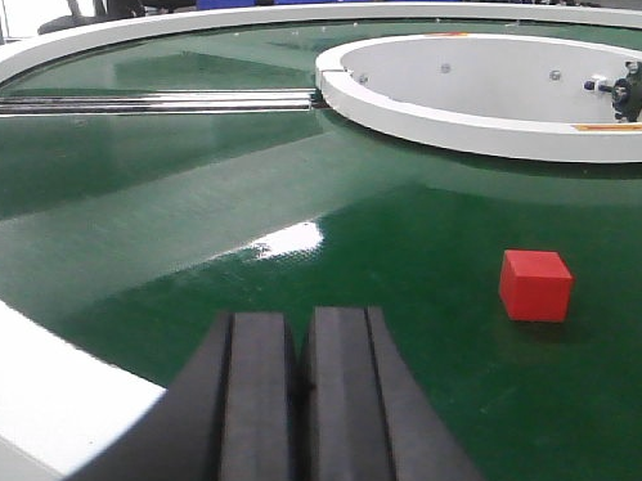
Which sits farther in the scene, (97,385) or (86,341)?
(86,341)

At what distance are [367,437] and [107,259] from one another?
17.38 inches

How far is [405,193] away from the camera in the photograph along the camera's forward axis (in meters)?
0.624

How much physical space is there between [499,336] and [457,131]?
349 mm

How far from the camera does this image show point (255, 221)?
55.9cm

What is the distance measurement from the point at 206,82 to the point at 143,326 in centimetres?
68.8

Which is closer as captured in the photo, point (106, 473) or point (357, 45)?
point (106, 473)

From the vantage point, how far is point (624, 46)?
53.66 inches

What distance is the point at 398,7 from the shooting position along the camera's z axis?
171.0cm

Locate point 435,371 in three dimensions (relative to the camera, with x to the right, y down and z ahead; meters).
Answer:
(0.067, 0.077, 0.386)

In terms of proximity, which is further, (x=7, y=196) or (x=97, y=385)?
(x=7, y=196)

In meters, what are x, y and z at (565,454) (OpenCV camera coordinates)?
(0.121, 0.106, 0.333)

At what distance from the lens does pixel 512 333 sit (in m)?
0.422

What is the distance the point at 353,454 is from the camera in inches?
3.36

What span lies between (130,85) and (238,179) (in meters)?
0.452

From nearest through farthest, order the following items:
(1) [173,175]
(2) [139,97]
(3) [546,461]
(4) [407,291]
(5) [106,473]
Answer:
(5) [106,473], (3) [546,461], (4) [407,291], (1) [173,175], (2) [139,97]

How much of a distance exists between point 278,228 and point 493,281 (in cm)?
18.3

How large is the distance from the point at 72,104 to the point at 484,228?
0.626 meters

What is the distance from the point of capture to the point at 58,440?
28.0 centimetres

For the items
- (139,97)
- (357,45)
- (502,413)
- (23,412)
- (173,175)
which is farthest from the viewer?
(357,45)

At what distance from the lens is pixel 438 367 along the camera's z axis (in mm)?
390

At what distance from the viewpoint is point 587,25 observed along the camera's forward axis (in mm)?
1615

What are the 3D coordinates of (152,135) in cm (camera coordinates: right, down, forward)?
(-20.9, -13.0, 77.2)
